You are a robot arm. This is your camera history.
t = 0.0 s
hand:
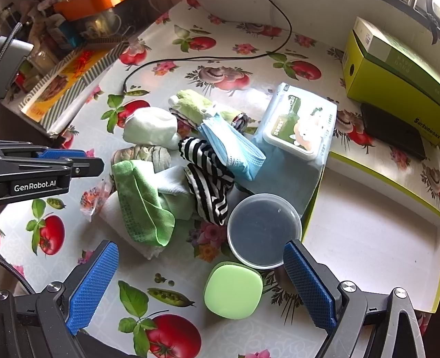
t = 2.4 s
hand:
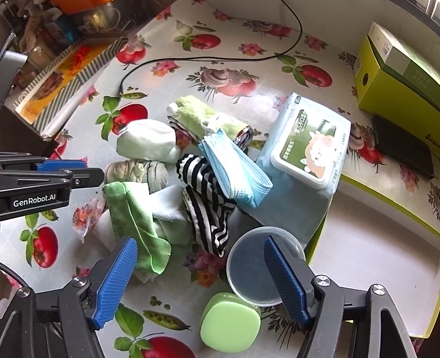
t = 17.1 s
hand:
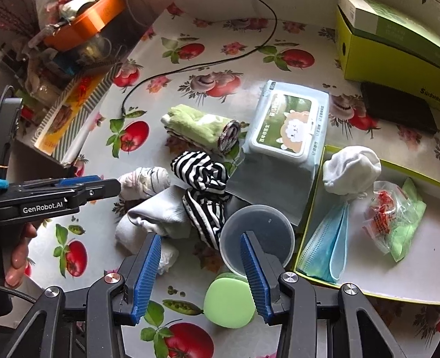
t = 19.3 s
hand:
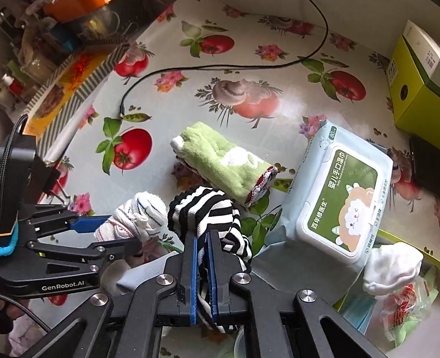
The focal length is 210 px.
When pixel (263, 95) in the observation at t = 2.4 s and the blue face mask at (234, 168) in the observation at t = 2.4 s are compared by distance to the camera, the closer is the blue face mask at (234, 168) in the observation at t = 2.4 s.
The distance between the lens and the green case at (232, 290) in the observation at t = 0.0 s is 163 mm.
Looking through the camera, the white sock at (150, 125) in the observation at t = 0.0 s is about 239 mm away.
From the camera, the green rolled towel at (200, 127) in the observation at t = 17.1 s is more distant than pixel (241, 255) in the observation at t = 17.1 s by 167 mm.
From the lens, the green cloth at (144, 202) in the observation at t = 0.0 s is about 207 mm away.
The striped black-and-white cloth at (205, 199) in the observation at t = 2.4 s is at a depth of 203 mm.
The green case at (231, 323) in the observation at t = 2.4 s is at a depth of 147 mm.
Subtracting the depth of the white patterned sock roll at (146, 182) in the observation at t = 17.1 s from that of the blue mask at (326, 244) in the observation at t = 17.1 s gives -77 mm.
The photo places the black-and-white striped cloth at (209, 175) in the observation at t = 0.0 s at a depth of 226 mm.
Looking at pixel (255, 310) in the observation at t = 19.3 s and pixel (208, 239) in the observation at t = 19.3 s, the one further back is pixel (208, 239) in the observation at t = 19.3 s.
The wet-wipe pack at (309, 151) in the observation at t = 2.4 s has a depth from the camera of 200 mm.
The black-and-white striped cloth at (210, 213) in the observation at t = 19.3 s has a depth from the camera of 123 mm.
